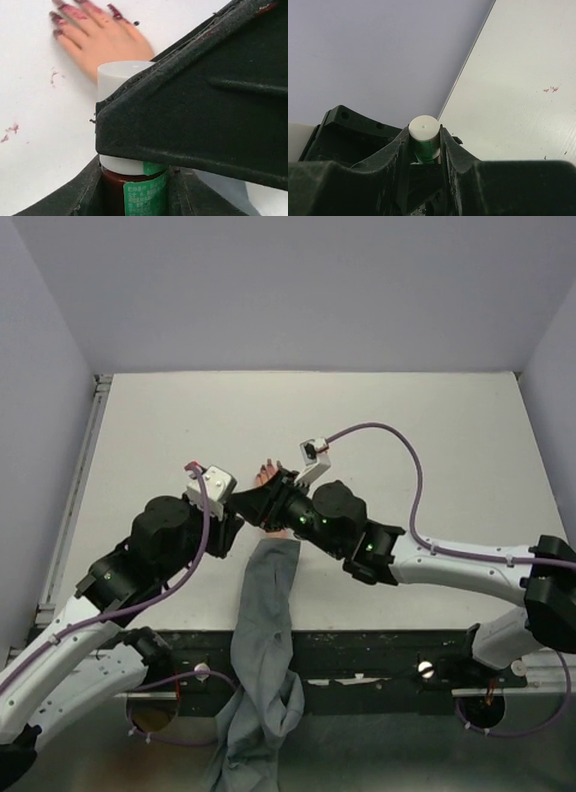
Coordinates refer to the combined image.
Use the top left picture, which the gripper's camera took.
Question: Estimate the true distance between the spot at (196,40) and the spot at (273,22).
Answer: ~2 centimeters

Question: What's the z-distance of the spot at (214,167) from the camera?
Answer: ~9 centimeters

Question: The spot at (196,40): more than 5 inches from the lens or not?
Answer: no

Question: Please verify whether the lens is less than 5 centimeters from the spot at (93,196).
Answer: no

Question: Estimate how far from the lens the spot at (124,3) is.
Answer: ~43 centimeters

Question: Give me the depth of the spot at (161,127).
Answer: ~9 centimeters

